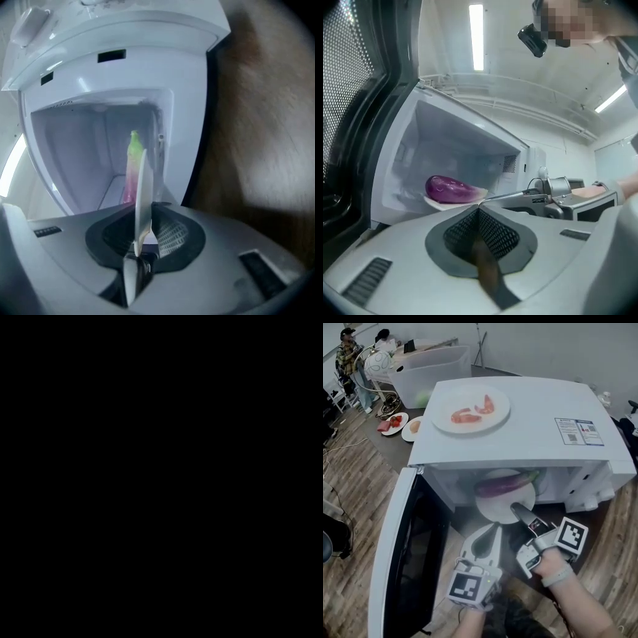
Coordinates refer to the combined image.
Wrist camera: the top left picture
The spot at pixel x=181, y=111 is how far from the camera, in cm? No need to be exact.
7

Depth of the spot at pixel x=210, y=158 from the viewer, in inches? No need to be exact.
4

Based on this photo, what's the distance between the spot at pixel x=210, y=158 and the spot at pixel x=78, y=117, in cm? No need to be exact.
25

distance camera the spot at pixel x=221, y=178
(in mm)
82

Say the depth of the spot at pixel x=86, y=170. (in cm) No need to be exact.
20

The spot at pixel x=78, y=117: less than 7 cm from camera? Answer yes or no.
no

